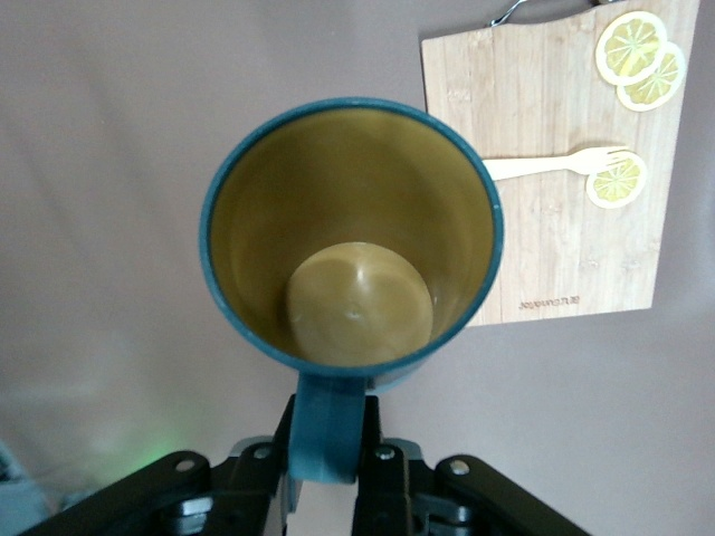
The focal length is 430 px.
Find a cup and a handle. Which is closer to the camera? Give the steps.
Cup: pixel (351, 235), depth: about 19.5 cm
Handle: pixel (326, 427), depth: about 11.4 cm
Depths: 11.4 < 19.5
Closer to the camera: handle
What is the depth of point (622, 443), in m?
0.644
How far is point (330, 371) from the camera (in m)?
0.108
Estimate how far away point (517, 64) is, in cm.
40.7
